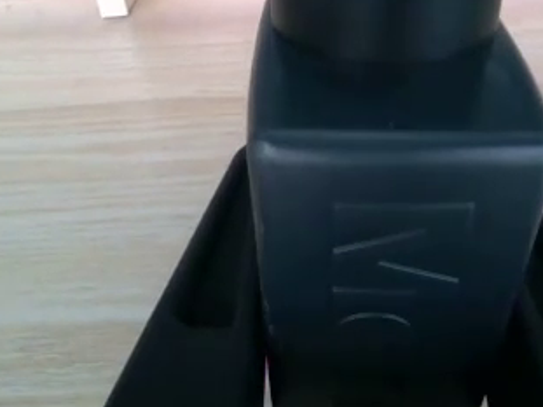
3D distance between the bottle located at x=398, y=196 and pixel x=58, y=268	0.17m.
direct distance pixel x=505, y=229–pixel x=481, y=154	0.01m.
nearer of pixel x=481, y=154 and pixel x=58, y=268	Pixel x=481, y=154.
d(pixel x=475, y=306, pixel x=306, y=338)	0.02m.
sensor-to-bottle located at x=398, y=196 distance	0.06m.
